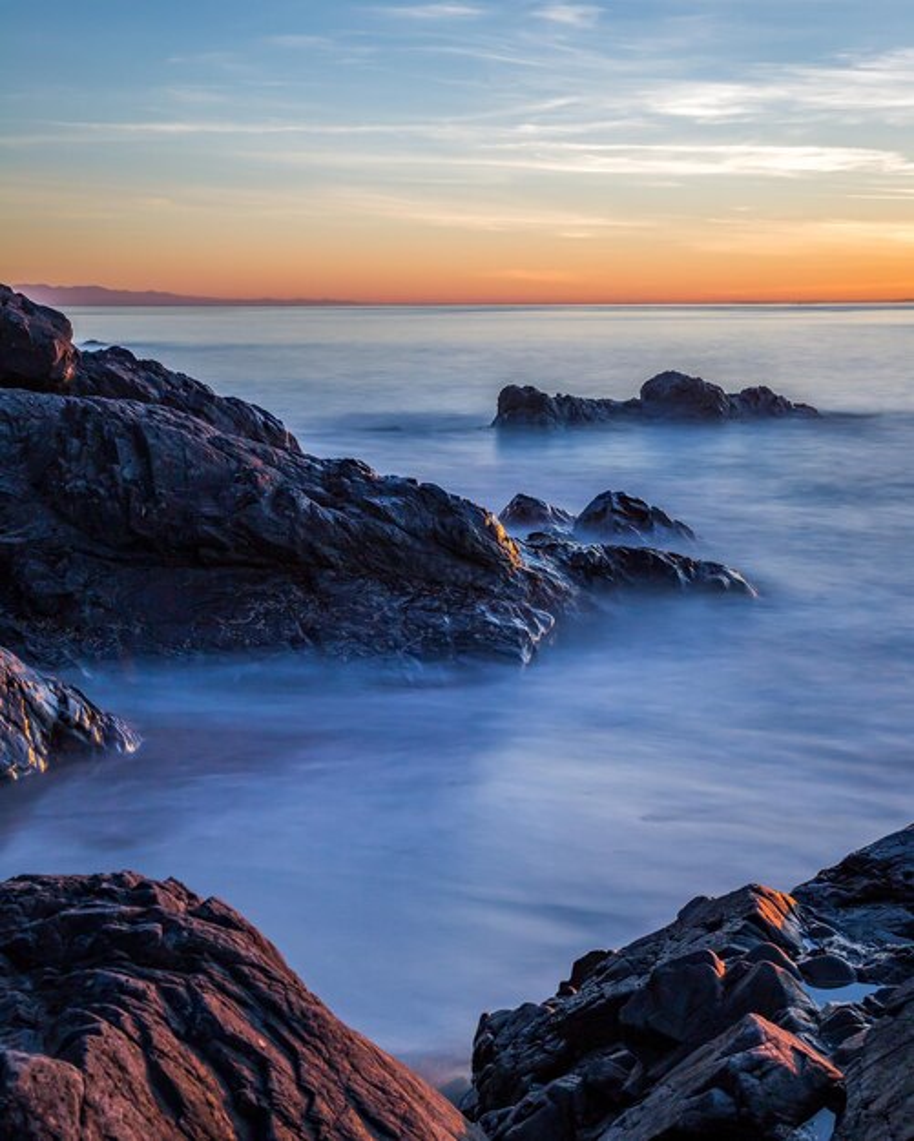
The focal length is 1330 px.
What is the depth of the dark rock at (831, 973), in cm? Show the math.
Edges: (801, 975), (853, 968)
Actual size ≈ 15.8 cm
Size in pixels = √((853 − 801)² + (975 − 968)²) = 52 px
Distance = focal length × actual size ÷ size in pixels = 1330 × 15.8 ÷ 52 = 404.1 cm
